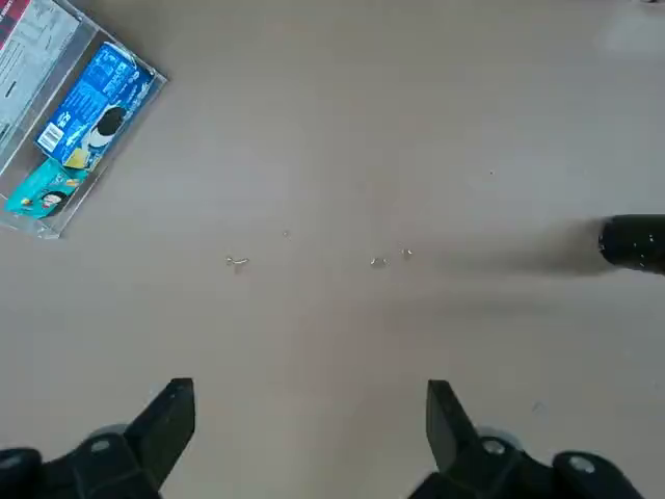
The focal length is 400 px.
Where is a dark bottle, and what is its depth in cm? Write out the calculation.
Position in the image: (634, 244)
Edge pixels: (631, 215), (631, 269)
Apparent size = 269 - 215 = 54 px
Real size ≈ 8.1 cm
Depth = focal length · real size / apparent size = 400 · 8.1 / 54 = 60.0 cm
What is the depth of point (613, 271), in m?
0.655
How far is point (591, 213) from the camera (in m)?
0.644
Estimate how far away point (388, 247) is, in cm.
64.9
